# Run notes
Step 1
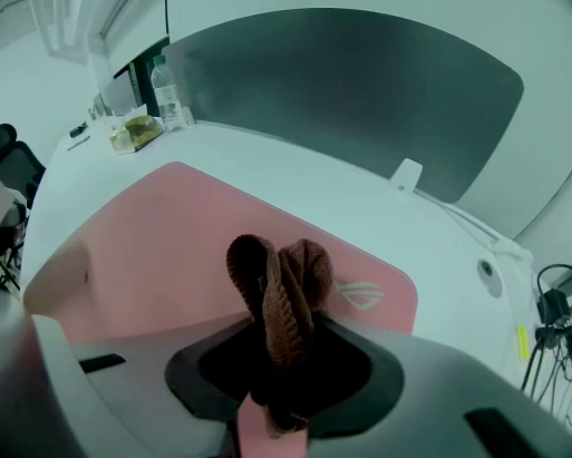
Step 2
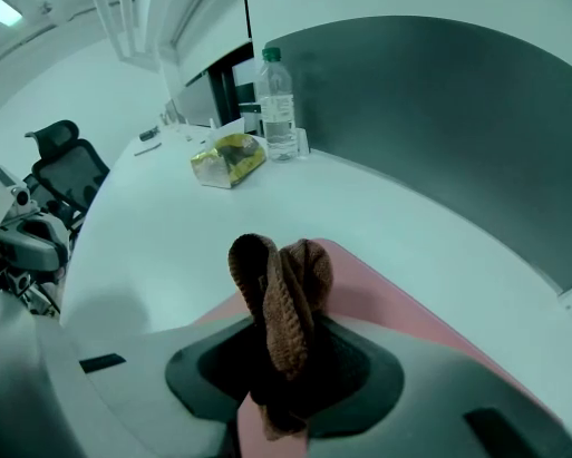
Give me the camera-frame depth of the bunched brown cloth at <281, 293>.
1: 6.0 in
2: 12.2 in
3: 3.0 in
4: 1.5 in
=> 3: 3.0 in
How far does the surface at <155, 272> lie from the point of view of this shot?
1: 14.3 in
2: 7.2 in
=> 2: 7.2 in
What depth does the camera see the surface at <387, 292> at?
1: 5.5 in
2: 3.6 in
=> 1: 5.5 in
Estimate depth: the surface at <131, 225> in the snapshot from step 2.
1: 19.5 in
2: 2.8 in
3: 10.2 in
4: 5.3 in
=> 3: 10.2 in
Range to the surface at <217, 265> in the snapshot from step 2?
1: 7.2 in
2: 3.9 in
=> 1: 7.2 in
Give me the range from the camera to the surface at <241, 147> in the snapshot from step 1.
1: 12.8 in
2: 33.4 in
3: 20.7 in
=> 1: 12.8 in
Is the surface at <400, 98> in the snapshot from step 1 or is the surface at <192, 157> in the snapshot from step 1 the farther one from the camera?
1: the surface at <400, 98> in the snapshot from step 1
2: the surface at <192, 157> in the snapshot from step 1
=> 2: the surface at <192, 157> in the snapshot from step 1
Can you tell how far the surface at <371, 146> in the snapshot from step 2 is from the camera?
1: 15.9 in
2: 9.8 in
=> 2: 9.8 in
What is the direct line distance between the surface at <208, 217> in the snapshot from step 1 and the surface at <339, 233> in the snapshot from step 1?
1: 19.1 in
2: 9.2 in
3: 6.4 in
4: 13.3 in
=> 3: 6.4 in
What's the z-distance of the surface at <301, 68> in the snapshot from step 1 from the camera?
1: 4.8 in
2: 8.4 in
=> 2: 8.4 in
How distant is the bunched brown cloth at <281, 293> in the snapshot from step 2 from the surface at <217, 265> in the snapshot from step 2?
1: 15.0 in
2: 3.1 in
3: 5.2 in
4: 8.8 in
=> 3: 5.2 in
